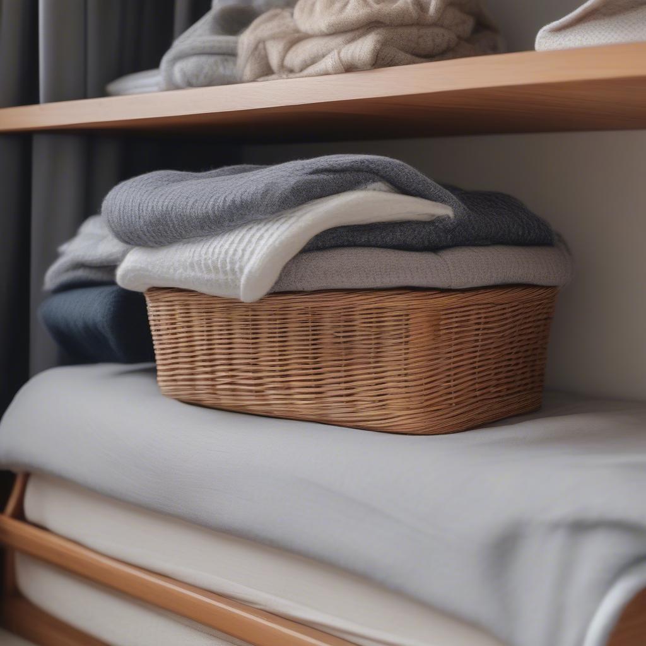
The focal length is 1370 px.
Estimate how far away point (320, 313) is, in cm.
122.5
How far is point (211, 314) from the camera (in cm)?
130.3
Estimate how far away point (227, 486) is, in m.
1.240
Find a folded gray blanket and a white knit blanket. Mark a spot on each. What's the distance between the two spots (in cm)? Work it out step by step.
Folded gray blanket: at (295, 187), depth ≈ 116.2 cm
White knit blanket: at (264, 243), depth ≈ 117.0 cm
Difference in the image plane ≈ 5.5 cm
Depth difference = 117.0 - 116.2 = 0.8 cm
Straight-line distance = √(difference in the image plane² + depth difference²) = √(5.5² + 0.8²) = 5.6 cm
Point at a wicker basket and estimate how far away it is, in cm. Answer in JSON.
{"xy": [359, 354], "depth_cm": 121.6}
